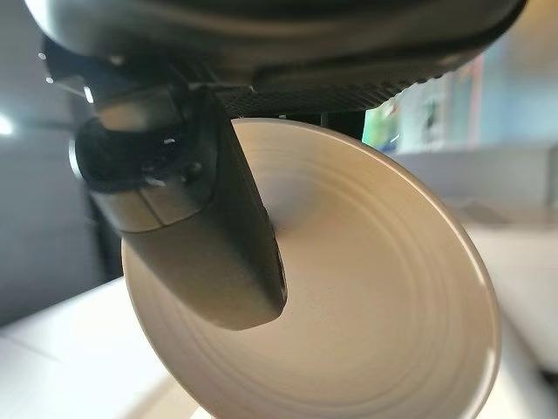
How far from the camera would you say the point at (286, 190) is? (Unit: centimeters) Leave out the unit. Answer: 13.0
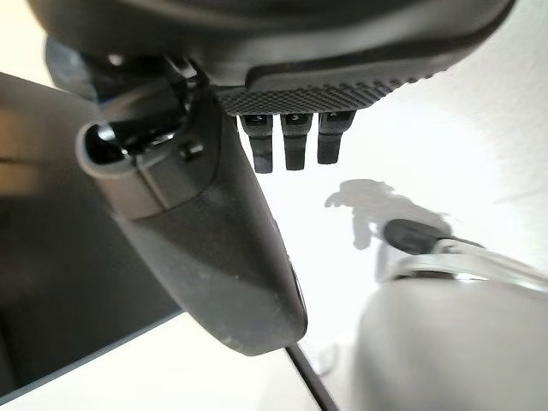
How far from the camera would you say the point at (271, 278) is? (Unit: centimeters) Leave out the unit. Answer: 7.5
